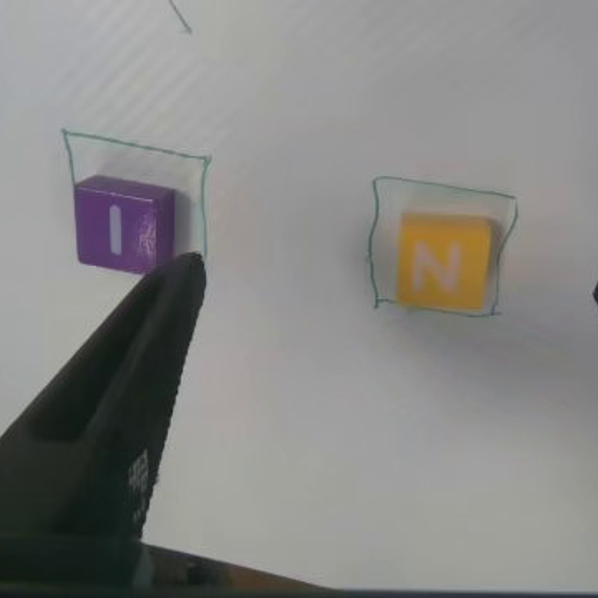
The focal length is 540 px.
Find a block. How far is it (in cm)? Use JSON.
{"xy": [123, 208], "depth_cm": 18.2}
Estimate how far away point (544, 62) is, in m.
0.17
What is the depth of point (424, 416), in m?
0.23
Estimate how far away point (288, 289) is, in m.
0.21
